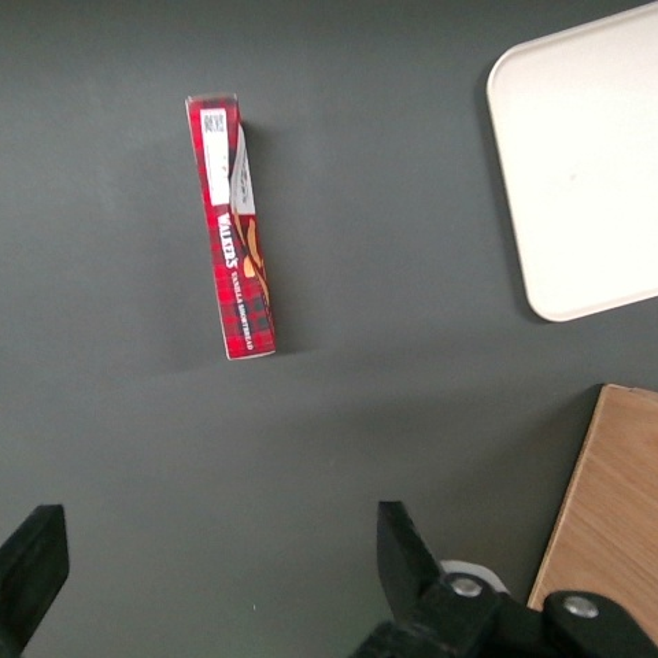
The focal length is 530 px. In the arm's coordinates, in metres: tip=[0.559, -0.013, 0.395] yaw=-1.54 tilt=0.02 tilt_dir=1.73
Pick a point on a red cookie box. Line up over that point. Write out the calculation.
Red cookie box: at (239, 226)
Where the gripper would land: (250, 338)
Error right in the picture: about -0.008 m
Error up in the picture: about 0.094 m
Picture right, in the arm's axes = (cos(yaw), sin(yaw)) = (cos(-1.54), sin(-1.54)) = (0.031, -1.000)
Picture up, in the arm's axes = (-sin(yaw), cos(yaw)) = (1.000, 0.031)
Move = error right * picture right + error up * picture up = -0.008 * (0.031, -1.000) + 0.094 * (1.000, 0.031) = (0.094, 0.011) m
New position = tip + move = (0.559, -0.013) + (0.094, 0.011) = (0.653, -0.002) m
Distance to move = sqrt(0.094^2 + 0.011^2) = 0.095 m
Lined up to begin with (within 0.02 m)? 0.095 >= 0.02, so no
